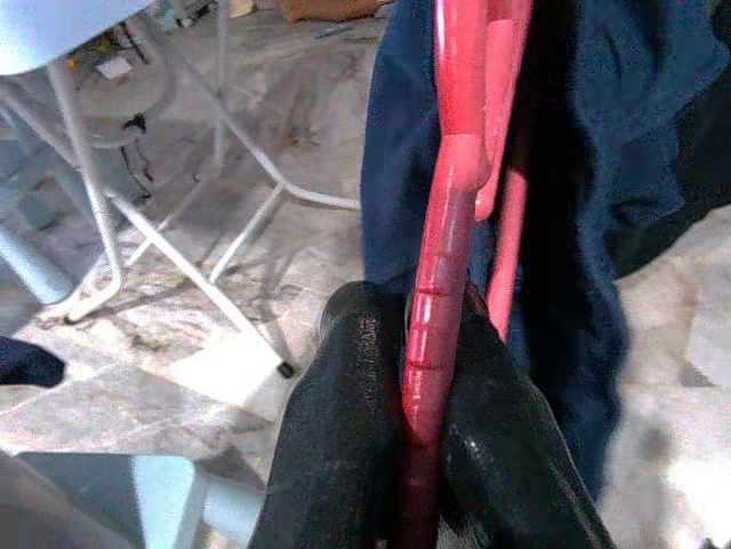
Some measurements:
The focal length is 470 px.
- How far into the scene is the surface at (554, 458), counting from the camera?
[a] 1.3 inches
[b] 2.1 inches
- b
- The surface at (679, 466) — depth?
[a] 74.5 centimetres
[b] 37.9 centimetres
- a
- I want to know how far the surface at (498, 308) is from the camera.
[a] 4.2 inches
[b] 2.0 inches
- a
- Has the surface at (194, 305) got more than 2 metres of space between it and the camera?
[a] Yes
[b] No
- b
